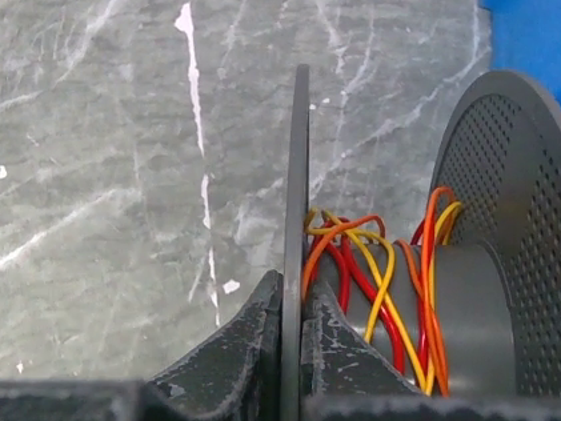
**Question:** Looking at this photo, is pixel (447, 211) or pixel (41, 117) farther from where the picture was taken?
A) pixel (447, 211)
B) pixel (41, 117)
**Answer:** B) pixel (41, 117)

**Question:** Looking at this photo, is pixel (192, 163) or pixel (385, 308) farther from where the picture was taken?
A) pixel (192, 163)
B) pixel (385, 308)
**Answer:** A) pixel (192, 163)

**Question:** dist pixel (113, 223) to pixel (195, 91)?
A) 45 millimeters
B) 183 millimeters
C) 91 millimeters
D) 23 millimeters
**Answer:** C) 91 millimeters

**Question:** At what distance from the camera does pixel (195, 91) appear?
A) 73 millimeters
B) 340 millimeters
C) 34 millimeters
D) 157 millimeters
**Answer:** B) 340 millimeters

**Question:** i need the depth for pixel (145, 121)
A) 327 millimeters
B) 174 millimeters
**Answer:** A) 327 millimeters

